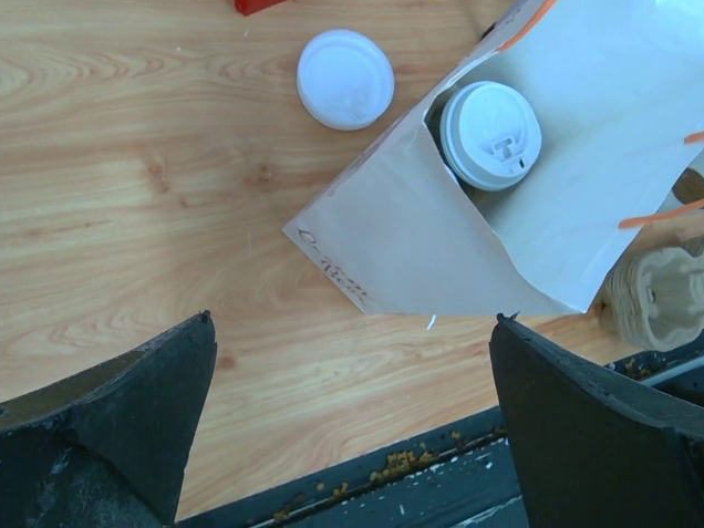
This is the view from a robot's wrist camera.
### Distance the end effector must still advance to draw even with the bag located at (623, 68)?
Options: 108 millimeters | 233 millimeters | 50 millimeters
233 millimeters

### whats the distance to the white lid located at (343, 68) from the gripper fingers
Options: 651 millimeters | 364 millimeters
364 millimeters

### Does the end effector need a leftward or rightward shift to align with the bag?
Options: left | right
right

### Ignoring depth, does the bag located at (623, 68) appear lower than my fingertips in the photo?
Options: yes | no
no

